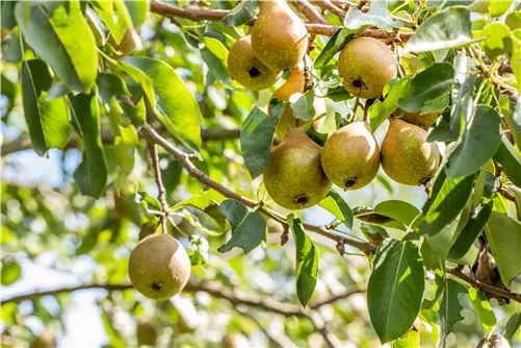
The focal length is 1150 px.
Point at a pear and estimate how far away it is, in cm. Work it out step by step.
Location: (296, 172)
Endpoints: (294, 128), (297, 208)
Apparent size = sqrt((297 - 294)**2 + (208 - 128)**2) = 80 px
Actual size ~ 7.4 cm
Distance from the camera = focal length * actual size / apparent size = 1150 * 7.4 / 80 = 106.4 cm
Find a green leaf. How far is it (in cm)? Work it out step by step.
Location: (395, 289)
Endpoints: (388, 341), (400, 242)
Apparent size = sqrt((400 - 388)**2 + (341 - 242)**2) = 100 px
Actual size ~ 9.3 cm
Distance from the camera = focal length * actual size / apparent size = 1150 * 9.3 / 100 = 107.0 cm
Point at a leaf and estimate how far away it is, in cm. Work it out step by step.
Location: (92, 147)
Endpoints: (85, 95), (95, 197)
Apparent size = sqrt((95 - 85)**2 + (197 - 95)**2) = 102 px
Actual size ~ 8.6 cm
Distance from the camera = focal length * actual size / apparent size = 1150 * 8.6 / 102 = 97.0 cm
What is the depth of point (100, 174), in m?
0.978
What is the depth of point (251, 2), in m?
1.163
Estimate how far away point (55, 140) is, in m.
1.046
